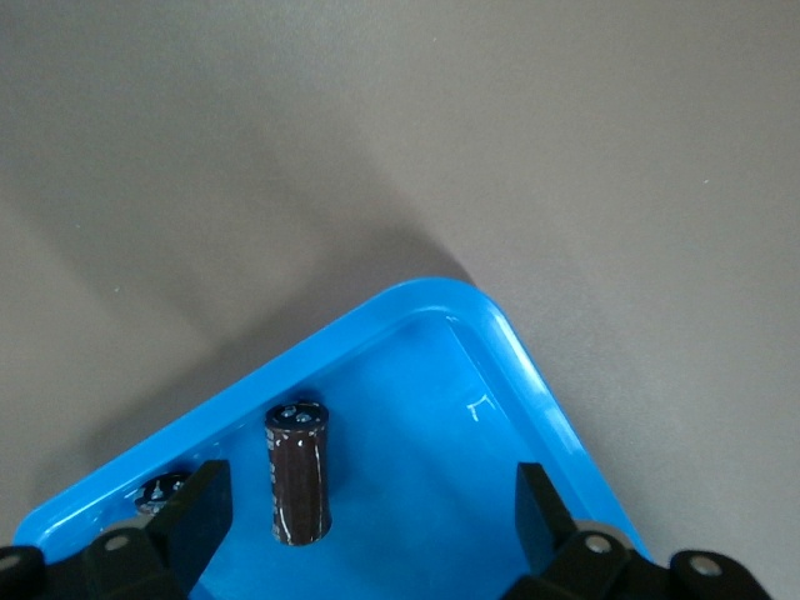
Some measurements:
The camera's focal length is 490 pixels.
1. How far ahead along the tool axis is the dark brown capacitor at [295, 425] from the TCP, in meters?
around 0.050 meters
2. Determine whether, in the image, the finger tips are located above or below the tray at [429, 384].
below
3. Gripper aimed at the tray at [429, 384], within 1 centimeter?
no
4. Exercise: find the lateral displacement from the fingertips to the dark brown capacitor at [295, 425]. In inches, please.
left: 1.5 inches
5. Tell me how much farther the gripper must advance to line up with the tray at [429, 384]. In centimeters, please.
around 7.4 centimeters
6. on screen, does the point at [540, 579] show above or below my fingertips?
below
